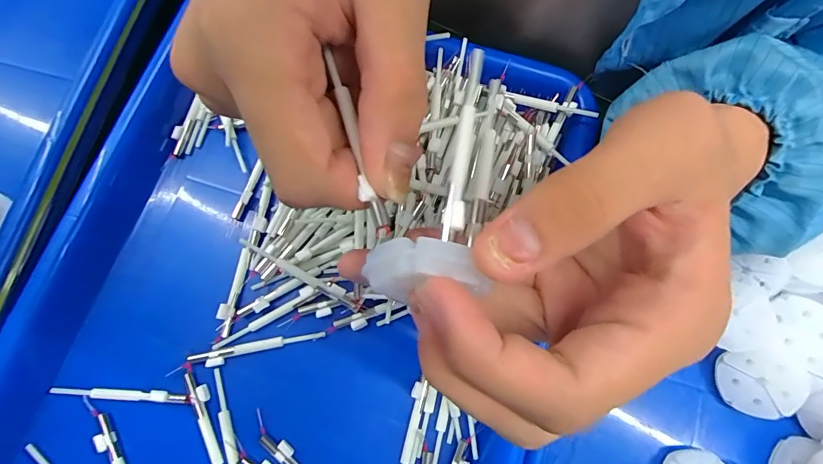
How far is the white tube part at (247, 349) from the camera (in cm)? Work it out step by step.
Opposite edges: (185, 361), (326, 332)
Physical size ≈ 7.4 cm
Apparent size = √((326 − 185)² + (361 − 332)²) = 144 px
Focal length ≈ 430 px
Distance = focal length × physical size / apparent size = 430 × 7.4 / 144 = 22.1 cm
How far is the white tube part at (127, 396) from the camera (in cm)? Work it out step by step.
Opposite edges: (49, 391), (188, 398)
Physical size ≈ 7.0 cm
Apparent size = √((188 − 49)² + (398 − 391)²) = 139 px
Distance = focal length × physical size / apparent size = 430 × 7.0 / 139 = 21.7 cm
